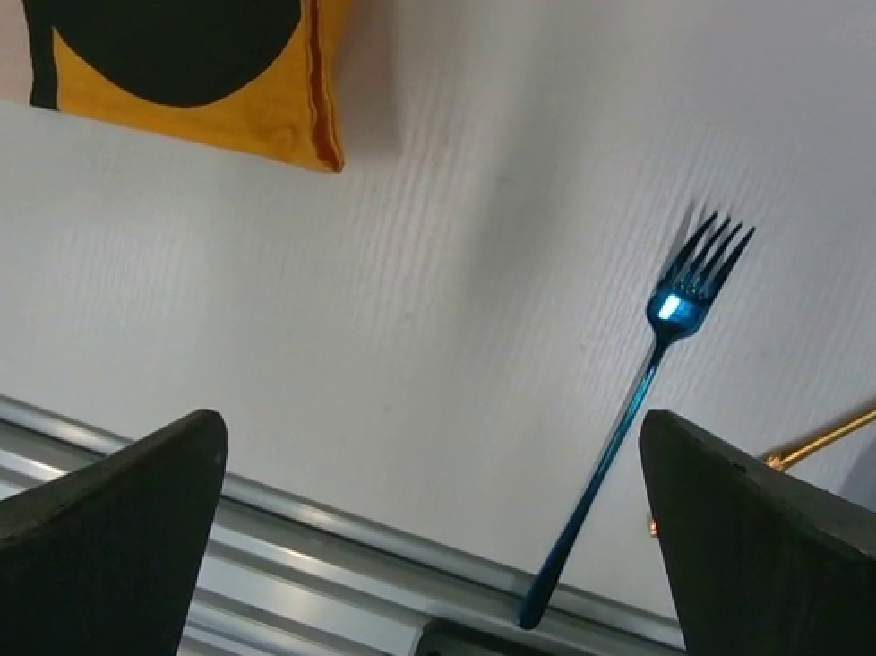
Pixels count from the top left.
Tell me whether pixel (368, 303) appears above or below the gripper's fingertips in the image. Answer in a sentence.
Pixel (368, 303) appears above the gripper's fingertips in the image.
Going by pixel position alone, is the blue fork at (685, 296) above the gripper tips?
Yes.
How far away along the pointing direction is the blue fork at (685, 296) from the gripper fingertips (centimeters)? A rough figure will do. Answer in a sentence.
Looking down the gripper's axis, the fingertips are behind the blue fork at (685, 296) by 11 cm.
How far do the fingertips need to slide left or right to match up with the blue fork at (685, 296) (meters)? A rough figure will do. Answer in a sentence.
The lateral offset of the blue fork at (685, 296) from the gripper fingertips is 0.10 m to the right.
